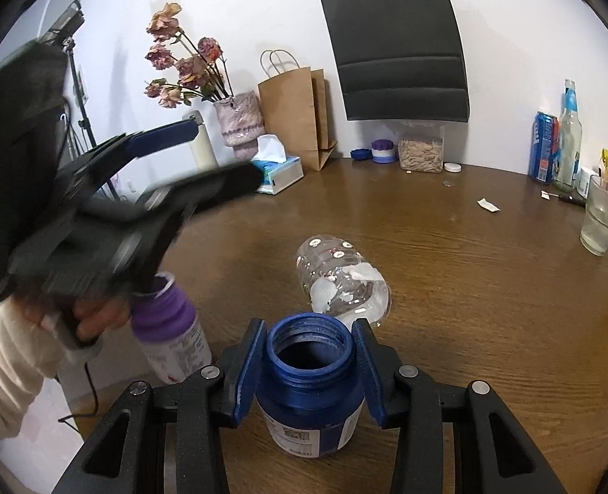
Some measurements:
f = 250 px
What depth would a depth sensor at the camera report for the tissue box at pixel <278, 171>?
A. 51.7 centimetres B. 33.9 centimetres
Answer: A. 51.7 centimetres
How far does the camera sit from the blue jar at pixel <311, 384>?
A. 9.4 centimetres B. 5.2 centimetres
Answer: A. 9.4 centimetres
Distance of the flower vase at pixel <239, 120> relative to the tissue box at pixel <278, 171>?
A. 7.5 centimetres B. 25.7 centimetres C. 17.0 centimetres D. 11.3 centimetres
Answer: B. 25.7 centimetres
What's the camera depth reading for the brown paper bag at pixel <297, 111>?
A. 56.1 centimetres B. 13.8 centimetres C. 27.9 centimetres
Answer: A. 56.1 centimetres
